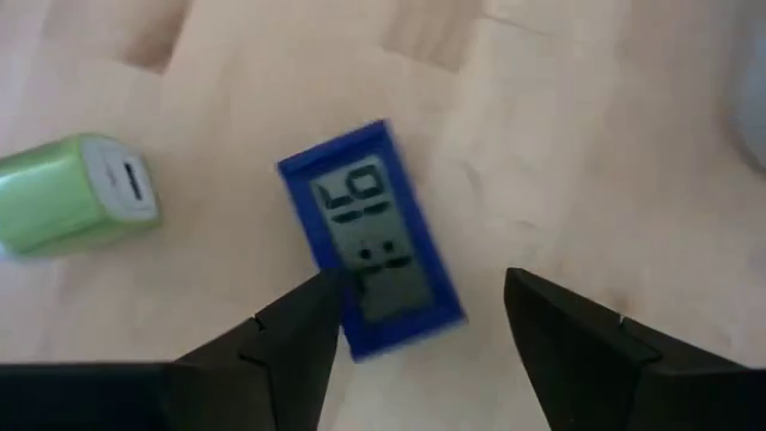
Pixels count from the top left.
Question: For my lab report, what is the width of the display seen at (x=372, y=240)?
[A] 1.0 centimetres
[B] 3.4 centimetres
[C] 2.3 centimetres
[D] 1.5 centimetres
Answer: B

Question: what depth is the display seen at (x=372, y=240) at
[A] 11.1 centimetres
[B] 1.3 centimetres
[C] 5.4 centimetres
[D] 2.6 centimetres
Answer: A

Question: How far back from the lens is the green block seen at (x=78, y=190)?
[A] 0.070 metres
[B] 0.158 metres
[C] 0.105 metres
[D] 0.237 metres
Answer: C

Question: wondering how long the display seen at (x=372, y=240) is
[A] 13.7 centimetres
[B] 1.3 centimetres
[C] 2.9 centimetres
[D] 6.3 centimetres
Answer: D

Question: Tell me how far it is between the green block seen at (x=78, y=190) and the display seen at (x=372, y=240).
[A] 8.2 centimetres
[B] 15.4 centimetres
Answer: A

